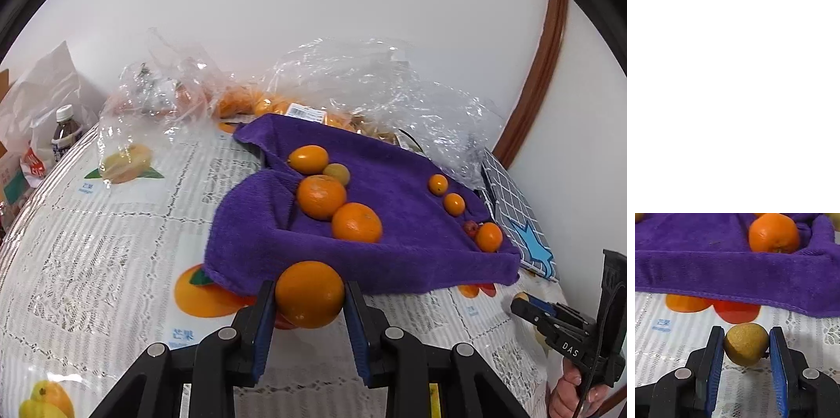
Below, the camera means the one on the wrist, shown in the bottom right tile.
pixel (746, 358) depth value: 11.3 cm.
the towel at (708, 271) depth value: 15.6 cm.
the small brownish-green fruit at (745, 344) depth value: 11.2 cm.
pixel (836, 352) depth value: 13.2 cm.
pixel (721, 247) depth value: 20.1 cm.
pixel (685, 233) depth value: 22.8 cm.
